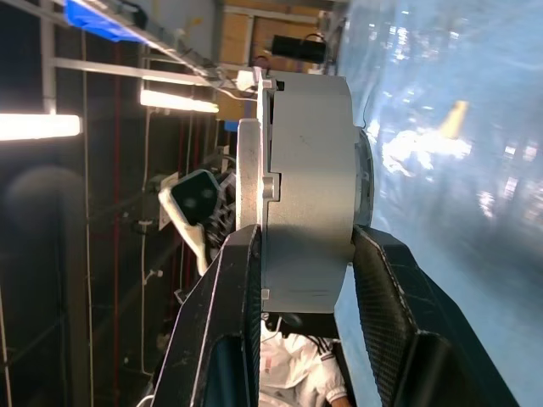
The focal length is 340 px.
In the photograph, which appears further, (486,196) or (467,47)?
(467,47)

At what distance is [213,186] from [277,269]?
0.19 meters

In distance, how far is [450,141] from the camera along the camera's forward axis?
0.23 metres

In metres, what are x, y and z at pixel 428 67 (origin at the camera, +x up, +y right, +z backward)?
(0.118, 0.138, -0.282)

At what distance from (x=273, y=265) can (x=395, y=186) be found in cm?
25.1

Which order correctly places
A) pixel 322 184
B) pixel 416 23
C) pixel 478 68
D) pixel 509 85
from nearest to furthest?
1. pixel 322 184
2. pixel 509 85
3. pixel 478 68
4. pixel 416 23

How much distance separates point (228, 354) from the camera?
0.06 meters

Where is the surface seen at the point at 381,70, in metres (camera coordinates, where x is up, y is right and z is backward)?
(0.179, 0.152, -0.441)

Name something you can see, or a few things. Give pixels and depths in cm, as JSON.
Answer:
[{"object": "motor housing", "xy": [310, 195], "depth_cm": 9.2}]

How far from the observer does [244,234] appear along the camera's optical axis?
8.9 centimetres

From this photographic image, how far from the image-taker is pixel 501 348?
0.15 m

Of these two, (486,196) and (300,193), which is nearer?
(300,193)

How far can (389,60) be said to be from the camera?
0.41 meters

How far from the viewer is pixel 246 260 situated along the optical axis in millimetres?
75

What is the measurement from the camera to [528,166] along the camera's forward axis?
15.4 cm

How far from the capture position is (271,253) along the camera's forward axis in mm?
96

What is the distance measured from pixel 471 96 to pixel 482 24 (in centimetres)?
4.6

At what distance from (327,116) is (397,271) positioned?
48 millimetres
